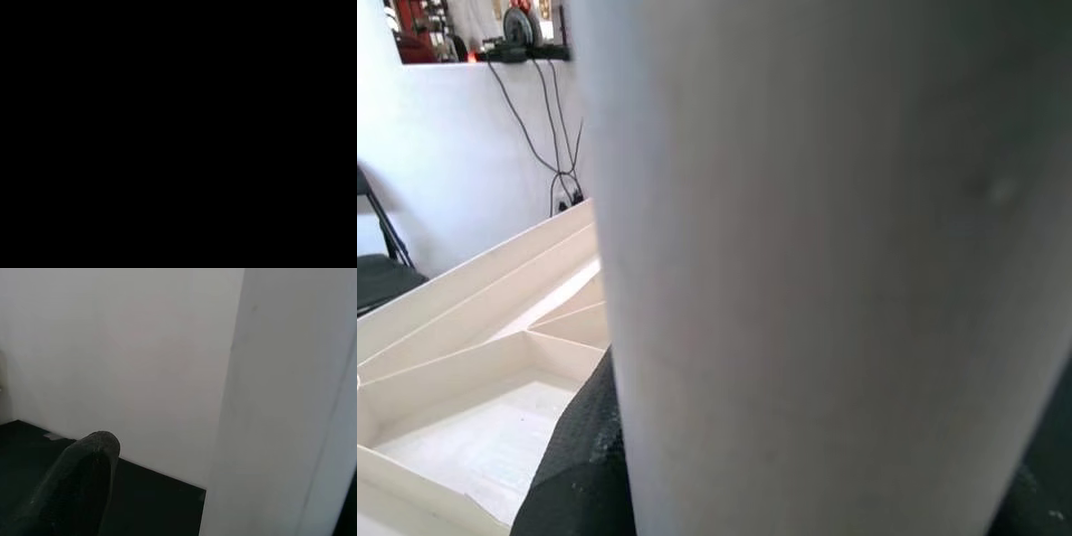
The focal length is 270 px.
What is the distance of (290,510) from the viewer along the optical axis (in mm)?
64

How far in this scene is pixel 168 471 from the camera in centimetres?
59.5

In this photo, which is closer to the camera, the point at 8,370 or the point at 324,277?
the point at 324,277

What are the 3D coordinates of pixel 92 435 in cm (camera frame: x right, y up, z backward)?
(-2.9, -1.2, -9.1)

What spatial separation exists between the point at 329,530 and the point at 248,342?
0.05 m

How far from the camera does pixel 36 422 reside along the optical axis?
31.45 inches

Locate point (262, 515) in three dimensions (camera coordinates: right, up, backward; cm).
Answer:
(2.0, -2.8, -6.5)

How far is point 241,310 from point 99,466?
0.06 m

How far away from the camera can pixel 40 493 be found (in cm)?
6.3

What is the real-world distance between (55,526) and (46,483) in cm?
1.2

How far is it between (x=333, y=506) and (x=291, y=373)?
1.36 inches

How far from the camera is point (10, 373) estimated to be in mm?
784

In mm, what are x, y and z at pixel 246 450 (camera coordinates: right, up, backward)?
(17, -12, -66)

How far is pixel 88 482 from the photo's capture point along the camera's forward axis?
70 millimetres

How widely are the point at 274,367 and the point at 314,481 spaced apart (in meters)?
0.03

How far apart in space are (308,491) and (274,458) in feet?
0.04

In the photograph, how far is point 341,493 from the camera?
65mm

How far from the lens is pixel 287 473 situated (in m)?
0.06

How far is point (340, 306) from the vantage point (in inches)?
2.13

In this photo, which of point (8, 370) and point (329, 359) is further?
point (8, 370)
